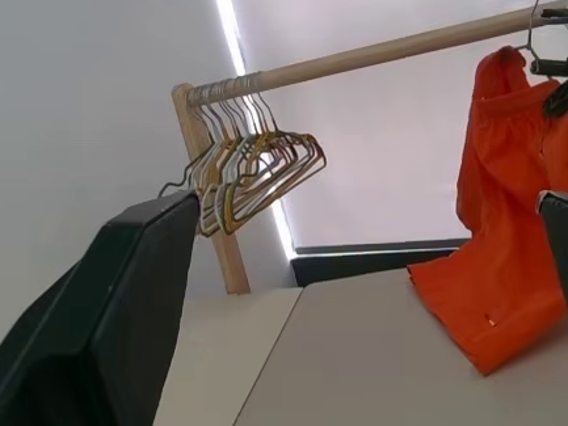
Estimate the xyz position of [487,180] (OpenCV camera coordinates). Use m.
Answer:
(0.249, -0.040, 0.614)

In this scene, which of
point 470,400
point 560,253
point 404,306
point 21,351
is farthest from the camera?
point 404,306

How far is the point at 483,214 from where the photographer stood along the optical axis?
64.0cm

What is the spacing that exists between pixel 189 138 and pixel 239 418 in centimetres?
46.5

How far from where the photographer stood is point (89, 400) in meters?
0.069

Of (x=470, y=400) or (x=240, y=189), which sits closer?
(x=470, y=400)

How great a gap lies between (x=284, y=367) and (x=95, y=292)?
561mm

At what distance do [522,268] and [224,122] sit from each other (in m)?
0.500

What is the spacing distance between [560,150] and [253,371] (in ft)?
1.381

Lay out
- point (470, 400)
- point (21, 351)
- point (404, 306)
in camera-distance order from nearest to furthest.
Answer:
1. point (21, 351)
2. point (470, 400)
3. point (404, 306)

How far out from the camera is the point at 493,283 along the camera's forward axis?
1.930 feet

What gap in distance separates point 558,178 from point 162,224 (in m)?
0.529

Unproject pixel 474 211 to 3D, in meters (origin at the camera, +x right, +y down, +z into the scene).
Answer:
(0.249, -0.002, 0.662)

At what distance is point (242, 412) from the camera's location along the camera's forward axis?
548 millimetres

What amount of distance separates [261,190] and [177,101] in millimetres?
207

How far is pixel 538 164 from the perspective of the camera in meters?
0.551

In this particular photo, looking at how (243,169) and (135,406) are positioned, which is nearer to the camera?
(135,406)

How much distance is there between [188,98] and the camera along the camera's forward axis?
84.0 centimetres

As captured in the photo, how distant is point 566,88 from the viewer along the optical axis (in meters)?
0.495

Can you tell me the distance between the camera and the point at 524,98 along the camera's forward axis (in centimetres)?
53.7

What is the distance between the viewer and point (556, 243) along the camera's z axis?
0.098 m

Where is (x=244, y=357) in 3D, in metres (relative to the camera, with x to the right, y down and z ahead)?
(-0.047, 0.178, 0.654)

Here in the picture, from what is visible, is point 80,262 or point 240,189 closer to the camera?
point 80,262
